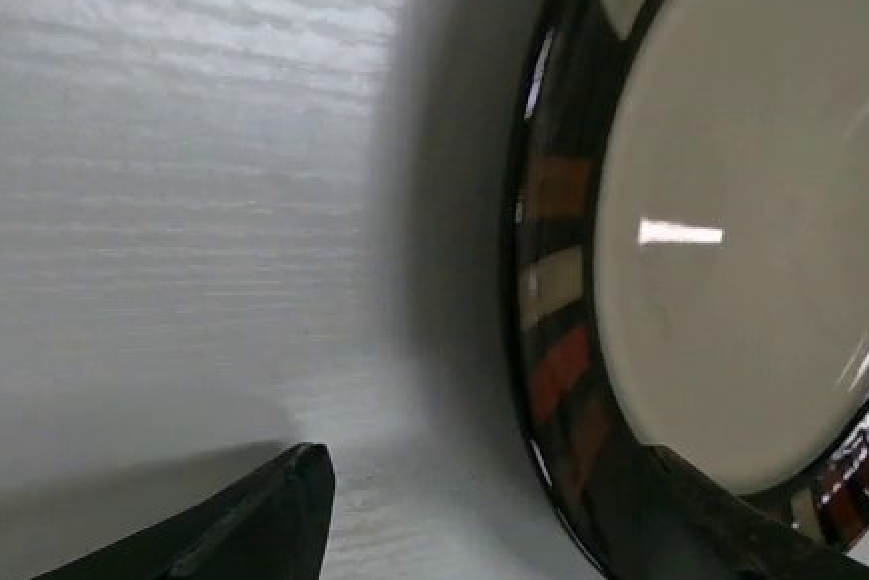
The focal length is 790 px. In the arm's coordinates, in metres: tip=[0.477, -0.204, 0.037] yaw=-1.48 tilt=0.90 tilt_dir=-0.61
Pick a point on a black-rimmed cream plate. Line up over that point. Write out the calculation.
Black-rimmed cream plate: at (773, 105)
Where the gripper would land: (425, 434)
Offset right in the image ≈ 0.098 m
Offset up in the image ≈ 0.068 m
Image right, in the arm's axes = (cos(yaw), sin(yaw)) = (cos(-1.48), sin(-1.48)) = (0.091, -0.996)
Image up, in the arm's axes = (-sin(yaw), cos(yaw)) = (0.996, 0.091)
Move = offset right × image right + offset up × image up = 0.098 × (0.091, -0.996) + 0.068 × (0.996, 0.091) = (0.077, -0.091) m
Goal = tip + move = (0.477, -0.204) + (0.077, -0.091) = (0.554, -0.295) m
Length of the move = √(0.077² + (-0.091)²) = 0.119 m
Lined up to begin with (within 0.02 m)? 0.119 ≥ 0.02, so no
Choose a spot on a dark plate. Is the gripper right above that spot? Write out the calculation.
Dark plate: at (609, 482)
Where the gripper would land: (425, 434)
Offset right in the image ≈ 0.036 m
Offset up in the image ≈ -0.014 m
Image right, in the arm's axes = (cos(yaw), sin(yaw)) = (cos(-1.48), sin(-1.48)) = (0.091, -0.996)
Image up, in the arm's axes = (-sin(yaw), cos(yaw)) = (0.996, 0.091)
Move = offset right × image right + offset up × image up = 0.036 × (0.091, -0.996) + (-0.014) × (0.996, 0.091) = (-0.011, -0.037) m
Goal = tip + move = (0.477, -0.204) + (-0.011, -0.037) = (0.466, -0.241) m
Length of the move = √((-0.011)² + (-0.037)²) = 0.039 m
Lined up (within 0.02 m)? 0.039 ≥ 0.02, so no
